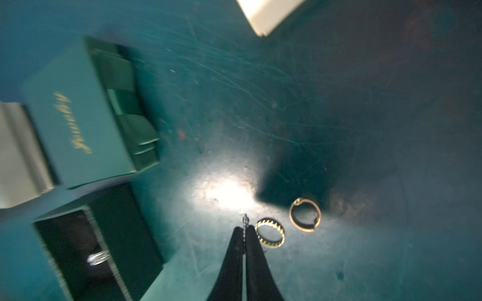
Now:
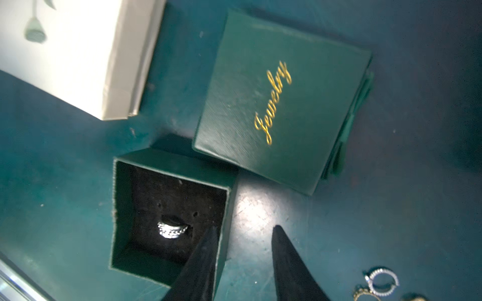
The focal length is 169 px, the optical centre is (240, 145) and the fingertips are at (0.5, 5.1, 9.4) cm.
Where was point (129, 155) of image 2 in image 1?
[43, 214]
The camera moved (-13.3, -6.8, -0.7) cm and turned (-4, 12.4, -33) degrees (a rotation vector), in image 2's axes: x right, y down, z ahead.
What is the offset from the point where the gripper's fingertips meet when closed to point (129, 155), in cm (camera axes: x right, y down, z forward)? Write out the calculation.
Same point in image 1: (43, 214)
Lens distortion: small
Corrected for the turn = (43, 214) rotated by (4, -12.4, 33) degrees = (-80, 50)
Parallax in x = -80 − 129 = -209 px
Pixels from centre = -80 − 240 = -320 px
Depth = (focal length × move right − pixels from centre × move ahead) ÷ parallax = (169 × (-13.3) − (-320) × (-0.7)) ÷ (-209) = (-2247.7 − 224) ÷ (-209) = -2471.7 ÷ (-209) = 11.8 cm
Right of the camera = (x − centre x) × depth ÷ focal length = (129 − 240) × 11.8 ÷ 169 = -7.8 cm
Down from the camera = (y − centre y) × depth ÷ focal length = (155 − 145) × 11.8 ÷ 169 = 0.7 cm
Offset = (right, down, depth) − fingertips = (-7.8, 0.7, 11.8) − (0.5, 5.1, 9.4) = (-8.3, -4.4, 2.4) cm
Between the fingers? no
